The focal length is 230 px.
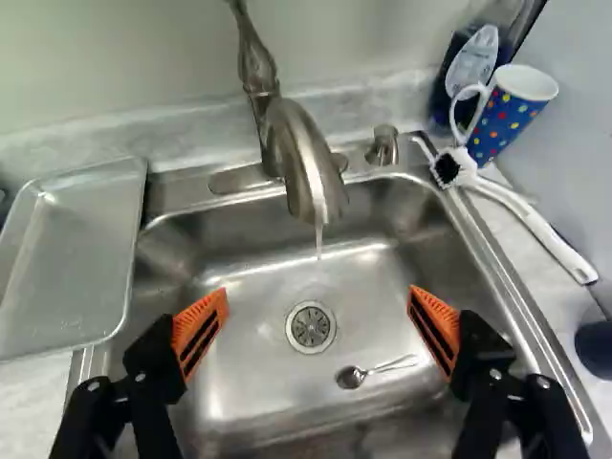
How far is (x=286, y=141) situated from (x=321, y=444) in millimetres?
460

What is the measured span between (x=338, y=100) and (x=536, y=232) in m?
0.397

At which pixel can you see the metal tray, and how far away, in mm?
(72,259), 345 mm

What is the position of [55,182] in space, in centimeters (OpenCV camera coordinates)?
(-48.3, -10.5, 41.1)

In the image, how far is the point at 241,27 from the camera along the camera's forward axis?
0.774 feet

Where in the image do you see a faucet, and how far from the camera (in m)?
[311,172], 0.176 m

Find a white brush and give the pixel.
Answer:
[526, 215]

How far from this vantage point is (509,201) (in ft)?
1.230

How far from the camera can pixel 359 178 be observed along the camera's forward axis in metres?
0.428

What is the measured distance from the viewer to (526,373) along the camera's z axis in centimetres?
28.5

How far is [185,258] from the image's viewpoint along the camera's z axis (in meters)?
0.463

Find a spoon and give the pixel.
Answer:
[351,378]

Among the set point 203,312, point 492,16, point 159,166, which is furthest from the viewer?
point 159,166

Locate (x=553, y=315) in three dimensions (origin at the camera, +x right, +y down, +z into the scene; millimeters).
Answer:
(330, 106, 308)

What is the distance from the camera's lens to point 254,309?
0.526 m

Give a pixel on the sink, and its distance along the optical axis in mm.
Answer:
(259, 363), 477 mm

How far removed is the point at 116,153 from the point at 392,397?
0.683 m

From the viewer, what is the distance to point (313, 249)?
553 mm

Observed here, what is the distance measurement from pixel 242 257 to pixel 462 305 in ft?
1.478

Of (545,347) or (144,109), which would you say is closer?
(545,347)

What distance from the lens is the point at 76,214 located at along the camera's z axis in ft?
1.277

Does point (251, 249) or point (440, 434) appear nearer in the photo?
point (440, 434)
